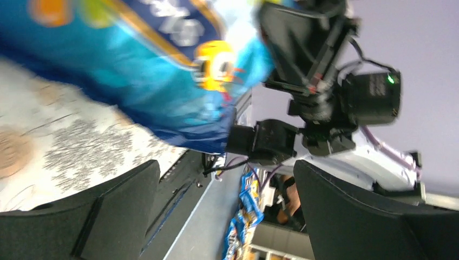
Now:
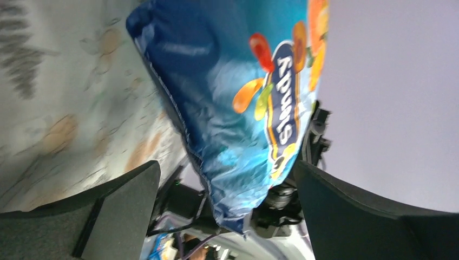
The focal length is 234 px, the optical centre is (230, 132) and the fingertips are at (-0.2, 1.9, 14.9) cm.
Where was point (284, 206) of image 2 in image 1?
[330, 117]
